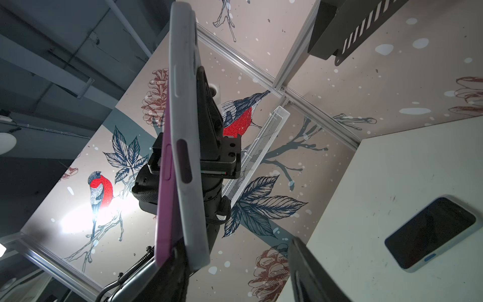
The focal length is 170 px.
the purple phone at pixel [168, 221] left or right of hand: Left.
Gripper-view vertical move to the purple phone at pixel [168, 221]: Up.
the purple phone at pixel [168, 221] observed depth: 8.4 centimeters.
